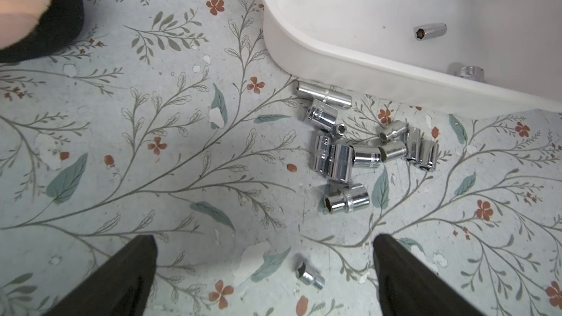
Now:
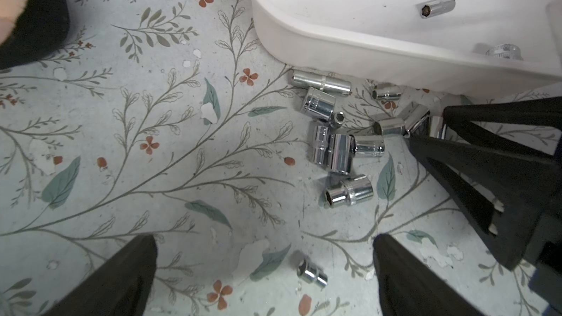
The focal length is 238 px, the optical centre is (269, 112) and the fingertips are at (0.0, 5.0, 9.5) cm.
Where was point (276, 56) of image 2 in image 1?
[282, 67]
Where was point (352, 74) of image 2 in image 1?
[352, 89]
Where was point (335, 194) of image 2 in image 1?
[334, 201]
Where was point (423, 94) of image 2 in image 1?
[416, 111]
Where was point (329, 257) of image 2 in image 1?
[326, 261]
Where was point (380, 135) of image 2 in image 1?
[377, 148]
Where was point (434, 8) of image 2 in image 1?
[428, 32]
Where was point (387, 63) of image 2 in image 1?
[386, 81]
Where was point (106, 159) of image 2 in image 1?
[113, 157]
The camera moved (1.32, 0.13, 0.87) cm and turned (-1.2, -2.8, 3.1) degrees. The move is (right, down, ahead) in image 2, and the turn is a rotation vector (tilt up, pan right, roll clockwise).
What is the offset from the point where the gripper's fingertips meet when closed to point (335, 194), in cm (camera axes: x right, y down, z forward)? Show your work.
In image 1: (334, 201)
Lens distortion: small
Without the rotation = (334, 201) rotated by (1.2, 2.8, -3.1) degrees = (351, 193)
Shift in x = 351 - 335 = 16 px
Pixels from centre = 351 - 269 = 82 px
Depth = (focal length × move right - pixels from centre × move ahead) / shift = (238 × 1.32 - 82 × 0.87) / 16 = (314.16 - 71.34) / 16 = 242.82 / 16 = 15.2 cm
Right of the camera ≈ 4.2 cm
Down from the camera ≈ 4.9 cm
Offset = (right, down, depth) - fingertips = (4.2, 4.9, 15.2) - (0.0, 5.0, 9.5) = (4.2, -0.1, 5.7) cm
Is that point where the fingertips would close? no
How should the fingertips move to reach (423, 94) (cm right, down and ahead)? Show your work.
In image 1: (416, 111)
Lens distortion: small
Without the rotation = (416, 111) rotated by (1.2, 2.8, -3.1) degrees = (432, 97)
Shift in x = 432 - 423 = 9 px, too small to triangulate
Depth ≈ 18.8 cm
Right of the camera = (x - centre x) × depth / focal length = (423 - 269) × 18.8 / 238 = 12.2 cm
Down from the camera = (y - centre y) × depth / focal length = (94 - 112) × 18.8 / 238 = -1.4 cm
Offset = (right, down, depth) - fingertips = (12.2, -1.4, 18.8) - (0.0, 5.0, 9.5) = (12.2, -6.4, 9.3) cm
Is that point where the fingertips would close? no
